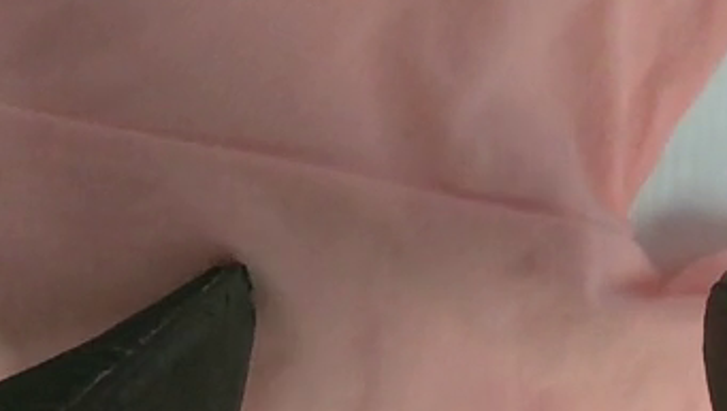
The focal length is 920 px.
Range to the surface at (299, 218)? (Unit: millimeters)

158 mm

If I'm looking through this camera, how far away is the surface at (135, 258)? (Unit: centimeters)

14.8 cm

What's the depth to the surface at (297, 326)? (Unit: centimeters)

16.2 cm

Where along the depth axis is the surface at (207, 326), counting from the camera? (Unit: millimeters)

131 mm

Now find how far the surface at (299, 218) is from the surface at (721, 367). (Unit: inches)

2.8 in

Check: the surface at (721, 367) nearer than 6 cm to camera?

No

